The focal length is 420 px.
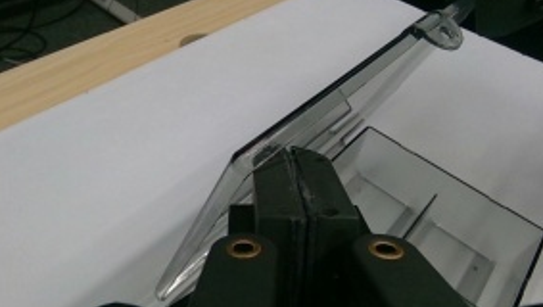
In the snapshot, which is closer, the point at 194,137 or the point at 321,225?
the point at 321,225

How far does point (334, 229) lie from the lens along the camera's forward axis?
7.7cm

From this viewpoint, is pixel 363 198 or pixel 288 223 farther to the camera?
pixel 363 198

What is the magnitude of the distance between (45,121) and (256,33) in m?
0.229

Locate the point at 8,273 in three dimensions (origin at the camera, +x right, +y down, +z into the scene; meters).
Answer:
(-0.149, 0.068, 0.227)

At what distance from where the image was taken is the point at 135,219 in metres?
0.264

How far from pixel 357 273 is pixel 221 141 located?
0.262m

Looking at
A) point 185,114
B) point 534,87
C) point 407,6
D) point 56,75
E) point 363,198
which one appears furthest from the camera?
point 407,6

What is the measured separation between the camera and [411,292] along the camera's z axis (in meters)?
0.061

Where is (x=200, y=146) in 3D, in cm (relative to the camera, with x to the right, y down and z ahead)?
(-5.4, -0.5, 31.7)

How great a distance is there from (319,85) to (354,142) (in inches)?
5.02

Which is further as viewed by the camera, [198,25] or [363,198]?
[198,25]

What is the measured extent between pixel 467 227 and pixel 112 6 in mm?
1785

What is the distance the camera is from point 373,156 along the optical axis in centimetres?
29.8

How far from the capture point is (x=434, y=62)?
17.73 inches

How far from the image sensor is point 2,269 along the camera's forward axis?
0.228 m

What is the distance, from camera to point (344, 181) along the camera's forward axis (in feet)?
1.020

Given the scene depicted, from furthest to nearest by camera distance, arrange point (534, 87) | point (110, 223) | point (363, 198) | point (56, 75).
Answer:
point (534, 87), point (56, 75), point (363, 198), point (110, 223)

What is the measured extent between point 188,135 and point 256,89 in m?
0.085

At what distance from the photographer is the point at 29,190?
26.6 centimetres

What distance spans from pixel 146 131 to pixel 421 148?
8.79 inches

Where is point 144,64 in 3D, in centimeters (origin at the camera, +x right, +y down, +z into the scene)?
(-12.8, -9.0, 41.6)

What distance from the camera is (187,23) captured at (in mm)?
481
